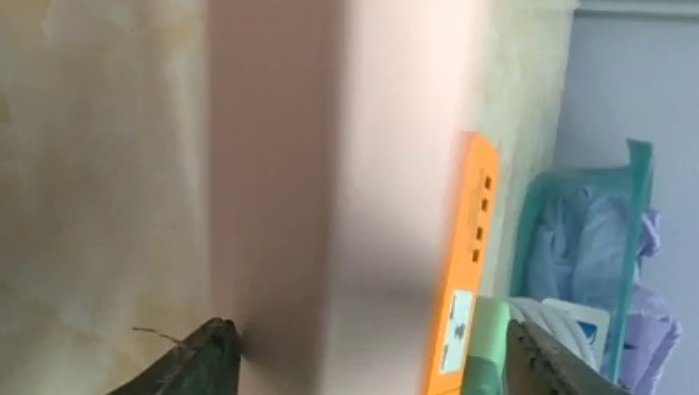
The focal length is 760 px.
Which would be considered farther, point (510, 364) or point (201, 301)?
point (201, 301)

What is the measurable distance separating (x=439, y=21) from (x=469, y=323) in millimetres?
214

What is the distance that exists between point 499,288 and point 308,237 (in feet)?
1.38

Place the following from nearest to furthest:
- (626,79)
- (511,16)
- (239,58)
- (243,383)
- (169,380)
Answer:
(169,380), (239,58), (243,383), (511,16), (626,79)

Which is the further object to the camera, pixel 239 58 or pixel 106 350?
pixel 106 350

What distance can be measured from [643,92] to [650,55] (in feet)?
0.12

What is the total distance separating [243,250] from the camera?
14.0 centimetres

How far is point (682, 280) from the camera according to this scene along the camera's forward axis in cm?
70.5

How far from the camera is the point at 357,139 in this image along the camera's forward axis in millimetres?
118

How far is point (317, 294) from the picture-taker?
0.13m

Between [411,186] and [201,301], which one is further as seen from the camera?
[201,301]

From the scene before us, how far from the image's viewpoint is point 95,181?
0.15m

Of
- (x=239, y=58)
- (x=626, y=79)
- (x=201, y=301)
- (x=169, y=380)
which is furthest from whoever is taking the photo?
(x=626, y=79)

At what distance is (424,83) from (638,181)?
473 millimetres

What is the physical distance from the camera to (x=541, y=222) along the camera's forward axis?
1.951 ft

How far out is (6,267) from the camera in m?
0.13

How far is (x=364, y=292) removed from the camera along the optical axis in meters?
0.13

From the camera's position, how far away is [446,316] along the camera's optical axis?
0.28 meters

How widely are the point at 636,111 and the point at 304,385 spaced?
662mm

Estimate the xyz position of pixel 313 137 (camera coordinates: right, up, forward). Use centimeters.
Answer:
(-0.5, 0.9, 11.9)

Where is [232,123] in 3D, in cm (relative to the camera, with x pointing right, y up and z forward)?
(-2.0, 1.3, 13.3)

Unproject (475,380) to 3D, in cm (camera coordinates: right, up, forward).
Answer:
(5.5, -8.0, 32.5)

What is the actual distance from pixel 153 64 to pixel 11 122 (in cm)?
3.8
